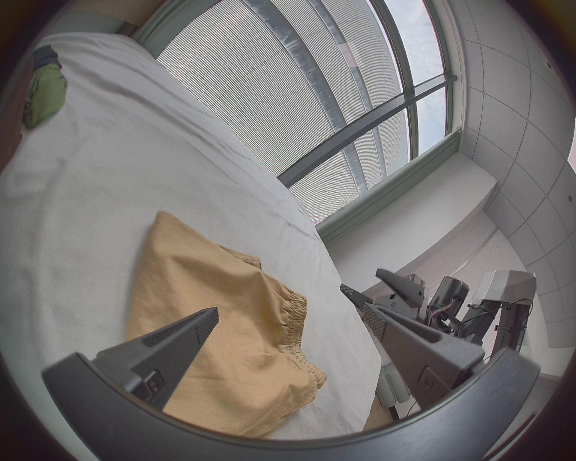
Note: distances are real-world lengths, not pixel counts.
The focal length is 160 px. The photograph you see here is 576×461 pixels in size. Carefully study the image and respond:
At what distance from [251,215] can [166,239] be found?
291mm

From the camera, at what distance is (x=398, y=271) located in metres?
1.57

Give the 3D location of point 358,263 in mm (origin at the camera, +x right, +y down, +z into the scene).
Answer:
(869, 406, 1805)

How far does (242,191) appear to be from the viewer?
462mm

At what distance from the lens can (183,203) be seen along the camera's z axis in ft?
0.75

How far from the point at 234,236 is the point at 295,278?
8.47 inches

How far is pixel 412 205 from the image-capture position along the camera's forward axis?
1.67 m

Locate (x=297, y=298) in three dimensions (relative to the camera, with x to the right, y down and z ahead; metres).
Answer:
(0.016, 0.113, 0.246)

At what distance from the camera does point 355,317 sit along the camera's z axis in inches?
29.68

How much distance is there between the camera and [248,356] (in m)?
0.14

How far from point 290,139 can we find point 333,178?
588mm

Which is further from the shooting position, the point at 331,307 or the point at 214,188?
the point at 331,307

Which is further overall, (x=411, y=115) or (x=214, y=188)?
(x=411, y=115)

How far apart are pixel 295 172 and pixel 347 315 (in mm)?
1155

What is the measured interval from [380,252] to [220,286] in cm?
196.7

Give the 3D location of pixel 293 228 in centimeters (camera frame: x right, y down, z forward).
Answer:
(2.7, -1.2, 73.0)

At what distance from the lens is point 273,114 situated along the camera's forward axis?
98.6cm

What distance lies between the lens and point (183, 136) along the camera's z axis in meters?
0.32

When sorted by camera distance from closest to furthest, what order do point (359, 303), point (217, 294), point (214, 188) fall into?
point (217, 294) < point (359, 303) < point (214, 188)

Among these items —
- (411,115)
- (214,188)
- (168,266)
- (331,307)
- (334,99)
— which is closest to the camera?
(168,266)

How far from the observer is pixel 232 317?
16.6 cm

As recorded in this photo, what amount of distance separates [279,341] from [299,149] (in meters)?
1.39

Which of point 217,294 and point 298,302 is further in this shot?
point 298,302
